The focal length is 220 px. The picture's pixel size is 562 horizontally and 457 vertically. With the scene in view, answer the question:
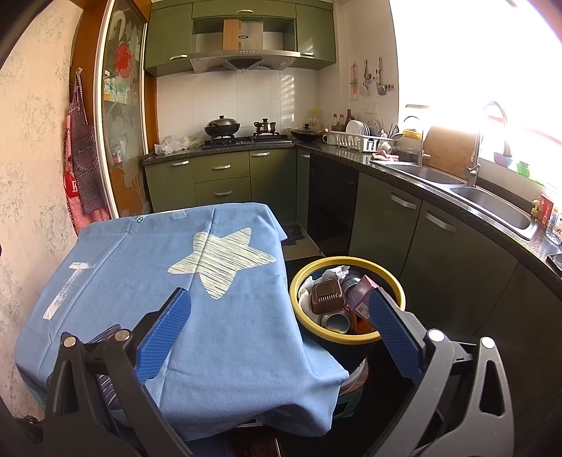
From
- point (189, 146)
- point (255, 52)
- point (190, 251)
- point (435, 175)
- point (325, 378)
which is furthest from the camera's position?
point (189, 146)

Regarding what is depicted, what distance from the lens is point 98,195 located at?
92.4 centimetres

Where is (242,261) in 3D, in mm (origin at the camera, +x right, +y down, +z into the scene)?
(-71, 61, 416)

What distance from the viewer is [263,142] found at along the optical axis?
1.715 m

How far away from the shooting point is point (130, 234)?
511 millimetres

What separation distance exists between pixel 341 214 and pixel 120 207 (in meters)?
1.349

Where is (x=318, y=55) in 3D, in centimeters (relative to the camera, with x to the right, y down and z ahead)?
(36.8, -159.6, 148.2)

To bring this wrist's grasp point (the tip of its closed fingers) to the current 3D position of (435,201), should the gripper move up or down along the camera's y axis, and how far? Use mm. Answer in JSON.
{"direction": "up", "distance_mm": 126}

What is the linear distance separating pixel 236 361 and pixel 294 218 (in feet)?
5.970

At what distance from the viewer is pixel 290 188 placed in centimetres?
185.9

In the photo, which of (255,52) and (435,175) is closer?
(435,175)

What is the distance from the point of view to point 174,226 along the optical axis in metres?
0.532

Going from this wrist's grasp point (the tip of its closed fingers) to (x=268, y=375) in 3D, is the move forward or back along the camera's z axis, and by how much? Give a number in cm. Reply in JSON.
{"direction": "forward", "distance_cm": 8.1}

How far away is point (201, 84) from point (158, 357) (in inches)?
90.87

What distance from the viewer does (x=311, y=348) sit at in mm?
294

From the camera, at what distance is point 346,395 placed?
0.474 m

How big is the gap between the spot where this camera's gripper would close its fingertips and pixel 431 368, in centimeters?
9.7

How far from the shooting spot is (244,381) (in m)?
0.203

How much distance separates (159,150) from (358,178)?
1618 mm

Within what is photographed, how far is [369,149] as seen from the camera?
1236 mm

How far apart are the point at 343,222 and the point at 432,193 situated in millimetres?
647

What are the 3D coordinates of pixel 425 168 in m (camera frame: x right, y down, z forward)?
(0.811, -0.341, 0.961)

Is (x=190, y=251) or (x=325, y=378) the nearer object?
(x=325, y=378)

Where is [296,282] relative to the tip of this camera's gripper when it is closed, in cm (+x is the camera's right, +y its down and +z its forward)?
(3.4, 6.8, 29.5)

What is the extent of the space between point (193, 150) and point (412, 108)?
168.9cm

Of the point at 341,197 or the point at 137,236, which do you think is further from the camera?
the point at 341,197

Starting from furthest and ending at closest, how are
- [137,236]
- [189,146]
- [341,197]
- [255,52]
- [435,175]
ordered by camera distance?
[189,146], [255,52], [341,197], [435,175], [137,236]
